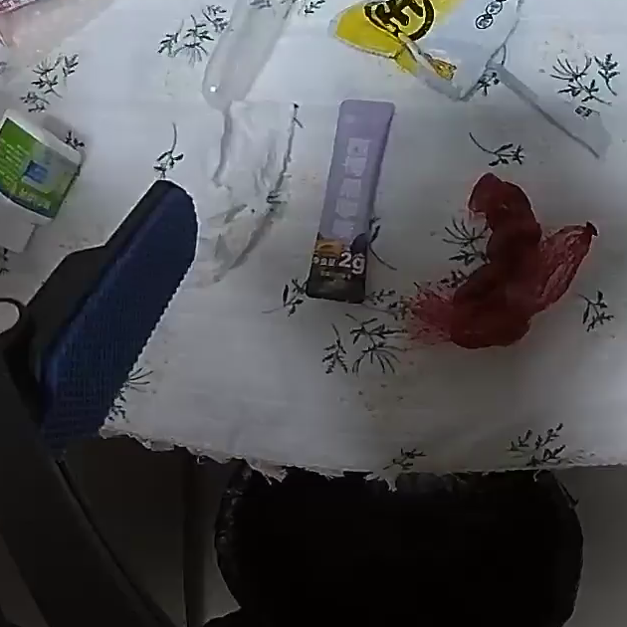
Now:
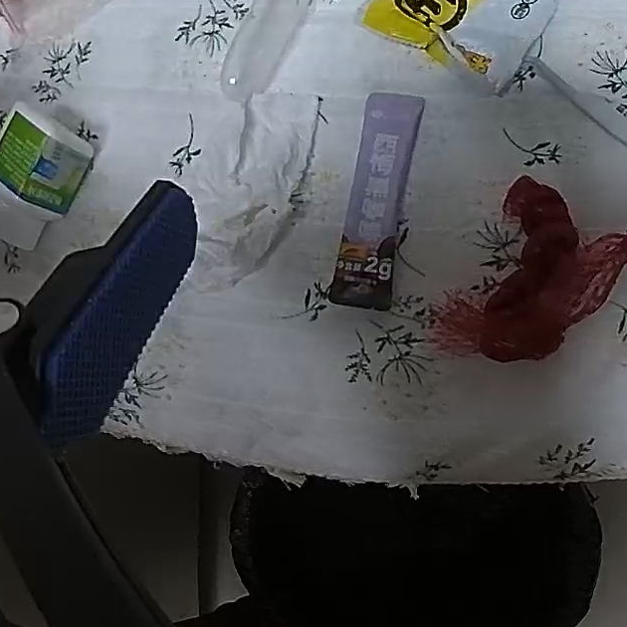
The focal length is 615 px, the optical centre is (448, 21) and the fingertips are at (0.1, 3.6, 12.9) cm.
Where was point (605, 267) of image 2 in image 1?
[567, 259]
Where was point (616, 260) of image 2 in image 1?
[577, 252]
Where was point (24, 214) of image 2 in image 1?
[15, 217]
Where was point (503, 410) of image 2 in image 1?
[474, 399]
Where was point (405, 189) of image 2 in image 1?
[376, 189]
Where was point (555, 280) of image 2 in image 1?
[521, 272]
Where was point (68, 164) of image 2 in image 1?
[57, 169]
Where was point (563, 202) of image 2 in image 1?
[526, 199]
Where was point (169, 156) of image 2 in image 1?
[153, 161]
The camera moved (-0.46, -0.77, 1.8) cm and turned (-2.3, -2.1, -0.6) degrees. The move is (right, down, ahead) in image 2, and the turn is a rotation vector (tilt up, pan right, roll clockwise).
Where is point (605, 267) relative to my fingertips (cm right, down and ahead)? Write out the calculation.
In image 1: (567, 259)
Lens distortion: too large to triangulate
Estimated depth ~ 22.4 cm
Right of the camera ~ 6.2 cm
Down from the camera ~ 9.7 cm
From the fingertips = (right, down, depth) - fingertips = (6.2, 9.7, 22.4) - (0.1, 3.6, 12.9) = (6.1, 6.1, 9.5) cm
Between the fingers? no
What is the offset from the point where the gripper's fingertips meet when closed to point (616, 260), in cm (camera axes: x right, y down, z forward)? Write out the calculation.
In image 1: (577, 252)
Lens distortion: too large to triangulate
Estimated depth ~ 22.5 cm
Right of the camera ~ 6.7 cm
Down from the camera ~ 9.5 cm
From the fingertips = (right, down, depth) - fingertips = (6.7, 9.5, 22.5) - (0.1, 3.6, 12.9) = (6.6, 5.9, 9.6) cm
Between the fingers? no
